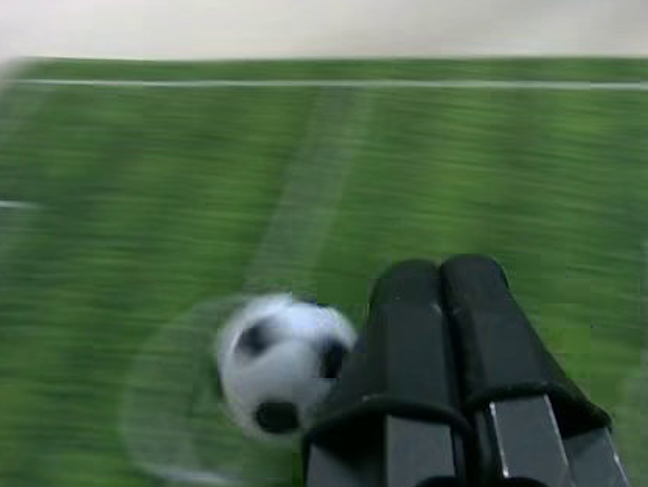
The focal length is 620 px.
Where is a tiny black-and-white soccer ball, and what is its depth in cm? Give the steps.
Location: (282, 363)
Opposite edges: (238, 425), (306, 302)
Span in the image = √((306 − 238)² + (425 − 302)²) = 141 px
True span ≈ 2.3 cm
Distance from the camera = focal length × true span / span in the image = 620 × 2.3 / 141 = 10.1 cm
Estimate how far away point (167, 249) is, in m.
0.133
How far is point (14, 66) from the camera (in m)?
0.191
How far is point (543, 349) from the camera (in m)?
0.078
